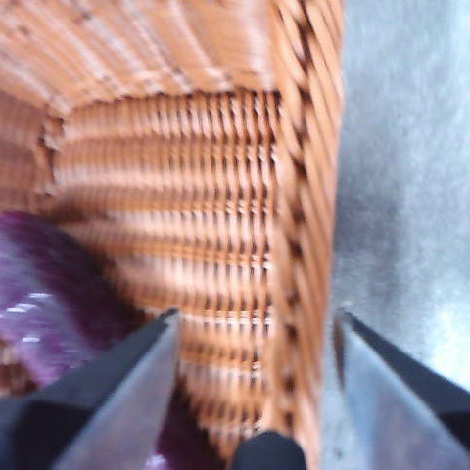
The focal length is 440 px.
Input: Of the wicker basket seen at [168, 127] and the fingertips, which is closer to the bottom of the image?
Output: The fingertips.
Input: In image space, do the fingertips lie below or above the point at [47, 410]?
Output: Above.
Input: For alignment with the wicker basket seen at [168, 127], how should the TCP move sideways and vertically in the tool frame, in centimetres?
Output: Left 4.3 centimeters; up 4.5 centimeters.
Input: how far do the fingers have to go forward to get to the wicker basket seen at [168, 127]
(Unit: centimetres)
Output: Approximately 9.7 centimeters.
